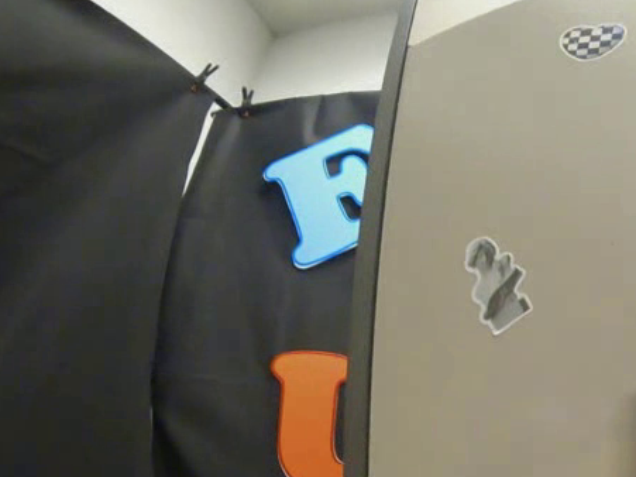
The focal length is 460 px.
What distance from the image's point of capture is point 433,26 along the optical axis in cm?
42.2

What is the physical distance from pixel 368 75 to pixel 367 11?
1.658 ft

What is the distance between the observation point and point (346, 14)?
68.77 inches

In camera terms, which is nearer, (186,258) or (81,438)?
(81,438)

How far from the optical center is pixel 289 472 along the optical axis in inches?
26.48

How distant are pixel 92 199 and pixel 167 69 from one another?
1.234 ft

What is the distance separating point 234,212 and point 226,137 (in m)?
0.25

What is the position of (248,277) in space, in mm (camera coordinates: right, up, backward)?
(-134, -78, -863)

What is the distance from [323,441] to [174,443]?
0.984 ft

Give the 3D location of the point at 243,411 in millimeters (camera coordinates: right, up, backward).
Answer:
(-147, -330, -740)

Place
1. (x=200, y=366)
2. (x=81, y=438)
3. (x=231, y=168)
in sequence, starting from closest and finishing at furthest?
(x=81, y=438) < (x=200, y=366) < (x=231, y=168)

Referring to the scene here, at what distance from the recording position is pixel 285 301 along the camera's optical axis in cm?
83.4

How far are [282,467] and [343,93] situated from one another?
3.017ft

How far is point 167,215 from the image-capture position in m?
0.90

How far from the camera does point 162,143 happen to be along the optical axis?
0.91 meters

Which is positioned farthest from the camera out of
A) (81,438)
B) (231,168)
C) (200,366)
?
(231,168)

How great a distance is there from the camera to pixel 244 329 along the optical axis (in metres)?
0.81

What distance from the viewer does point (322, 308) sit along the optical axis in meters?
0.81

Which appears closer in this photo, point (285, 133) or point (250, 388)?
point (250, 388)

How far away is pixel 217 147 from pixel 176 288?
38.4cm

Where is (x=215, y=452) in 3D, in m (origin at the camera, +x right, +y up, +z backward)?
(-0.211, -0.409, -0.718)

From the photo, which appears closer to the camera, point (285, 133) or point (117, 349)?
point (117, 349)

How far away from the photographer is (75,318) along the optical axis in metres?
0.69
